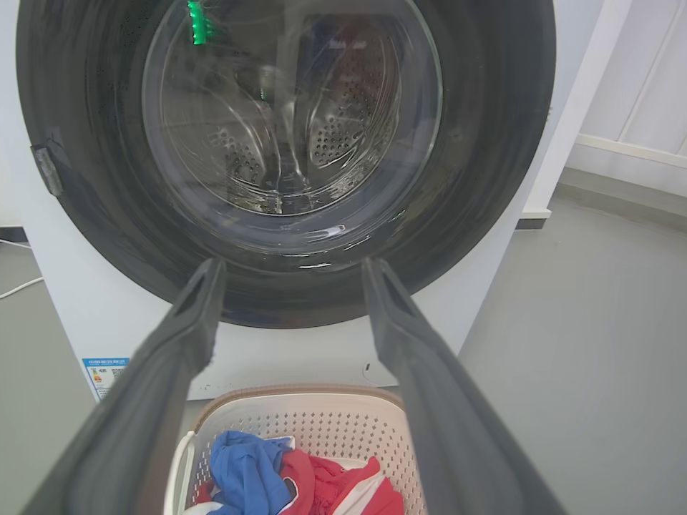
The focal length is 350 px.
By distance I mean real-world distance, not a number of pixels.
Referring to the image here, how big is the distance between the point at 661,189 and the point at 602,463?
151.3cm

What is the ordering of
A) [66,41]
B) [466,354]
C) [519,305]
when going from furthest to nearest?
[519,305] → [466,354] → [66,41]

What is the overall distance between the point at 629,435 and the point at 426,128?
67.9 centimetres

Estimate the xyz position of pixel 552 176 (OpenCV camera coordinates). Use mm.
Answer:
(672, -265, 1209)

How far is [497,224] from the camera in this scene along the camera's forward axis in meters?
0.480

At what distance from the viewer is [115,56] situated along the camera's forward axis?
11.11 inches

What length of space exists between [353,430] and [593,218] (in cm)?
136.1

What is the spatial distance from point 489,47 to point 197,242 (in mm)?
353

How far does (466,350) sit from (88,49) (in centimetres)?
80.4

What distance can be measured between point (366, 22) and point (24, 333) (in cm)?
86.8

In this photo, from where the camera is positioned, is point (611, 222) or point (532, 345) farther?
point (611, 222)

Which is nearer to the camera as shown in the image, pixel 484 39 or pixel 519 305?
pixel 484 39

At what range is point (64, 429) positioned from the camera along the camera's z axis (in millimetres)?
516

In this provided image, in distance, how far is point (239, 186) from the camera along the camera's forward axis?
16.74 inches

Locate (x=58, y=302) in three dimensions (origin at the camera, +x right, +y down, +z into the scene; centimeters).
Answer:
(-36.6, 6.0, 40.6)

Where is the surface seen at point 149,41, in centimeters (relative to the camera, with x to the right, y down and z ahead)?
(-17.9, -20.1, 29.6)

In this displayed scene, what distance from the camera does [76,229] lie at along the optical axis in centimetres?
33.0

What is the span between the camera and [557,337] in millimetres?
868

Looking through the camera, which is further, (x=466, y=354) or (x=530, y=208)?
(x=530, y=208)

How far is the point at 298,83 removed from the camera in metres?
0.371

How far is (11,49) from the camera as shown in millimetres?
255

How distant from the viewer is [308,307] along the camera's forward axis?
0.439 metres

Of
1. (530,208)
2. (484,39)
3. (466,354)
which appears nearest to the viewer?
(484,39)
